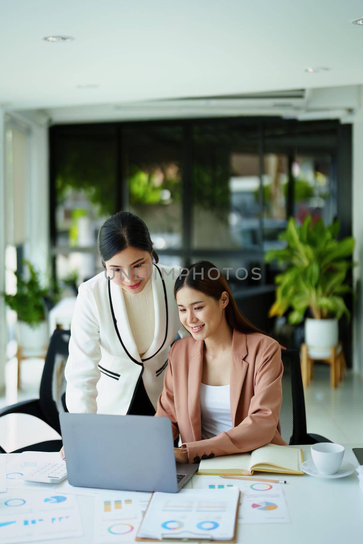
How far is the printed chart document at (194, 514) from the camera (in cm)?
145.4
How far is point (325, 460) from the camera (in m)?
1.649
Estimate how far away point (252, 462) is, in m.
1.751
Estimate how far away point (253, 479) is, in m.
1.679
